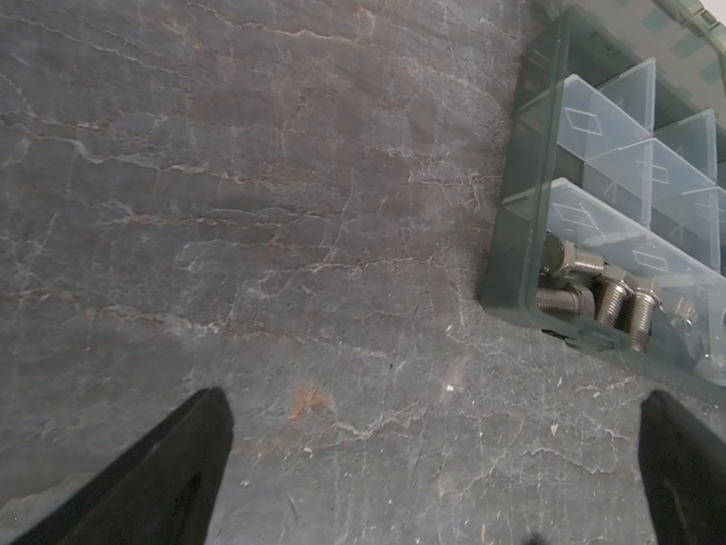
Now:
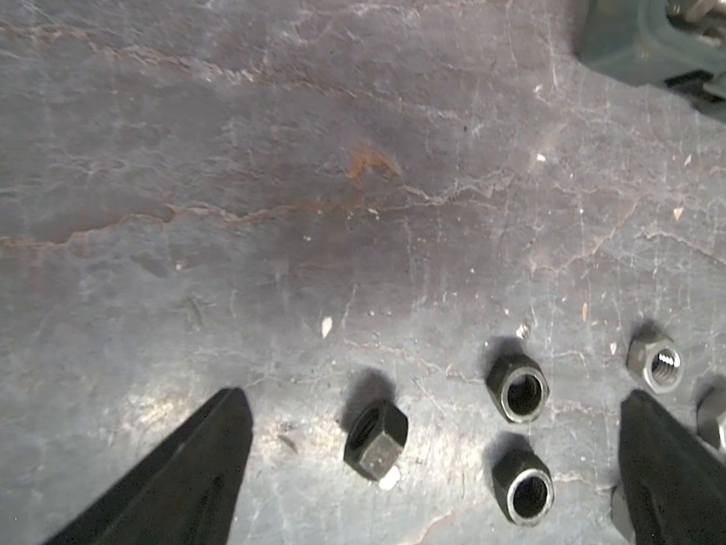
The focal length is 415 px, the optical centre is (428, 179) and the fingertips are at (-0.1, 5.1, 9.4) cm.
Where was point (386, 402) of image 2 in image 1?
out of view
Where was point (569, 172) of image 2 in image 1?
[472, 399]
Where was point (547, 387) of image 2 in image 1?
out of view
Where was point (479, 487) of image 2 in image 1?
out of view
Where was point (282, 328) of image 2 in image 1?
out of view
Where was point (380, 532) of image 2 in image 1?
out of view
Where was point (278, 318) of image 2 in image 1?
out of view
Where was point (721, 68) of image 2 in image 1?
[574, 334]
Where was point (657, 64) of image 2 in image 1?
[531, 322]
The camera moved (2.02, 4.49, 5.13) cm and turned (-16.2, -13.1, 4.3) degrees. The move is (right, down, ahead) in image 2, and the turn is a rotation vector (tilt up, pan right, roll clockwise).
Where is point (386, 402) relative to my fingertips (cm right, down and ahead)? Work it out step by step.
In image 1: out of view, so can't triangulate
Depth ≈ 14.8 cm
Right of the camera ≈ -1.5 cm
Down from the camera ≈ 7.5 cm
Offset = (right, down, depth) − fingertips = (-1.5, 7.5, 14.8) − (-0.1, 5.1, 9.4) = (-1.4, 2.4, 5.4) cm
Is that point where the fingertips would close? no
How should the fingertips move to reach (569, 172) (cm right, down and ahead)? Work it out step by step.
In image 1: (472, 399)
Lens distortion: small, but non-square pixels can throw off triangulation
Depth ≈ 18.2 cm
Right of the camera = (x − centre x) × depth ÷ focal length = (569 − 428) × 18.2 ÷ 415 = 6.2 cm
Down from the camera = (y − centre y) × depth ÷ focal length = (172 − 179) × 18.2 ÷ 415 = -0.3 cm
Offset = (right, down, depth) − fingertips = (6.2, -0.3, 18.2) − (-0.1, 5.1, 9.4) = (6.3, -5.4, 8.8) cm
Is that point where the fingertips would close? no
